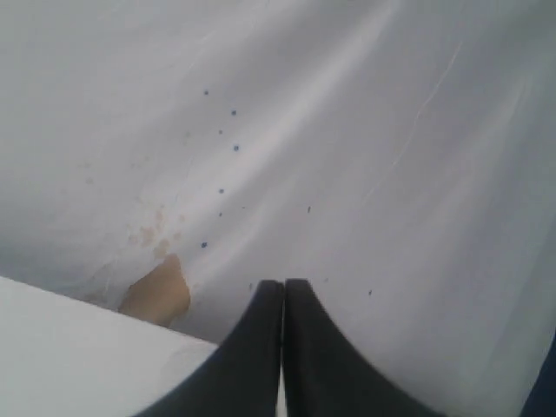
closer one? the point at (131, 39) / the point at (126, 353)
point at (126, 353)
Does this frame include the backdrop cloth?
yes
nearer the camera? the point at (32, 369) or the point at (440, 165)
point at (32, 369)
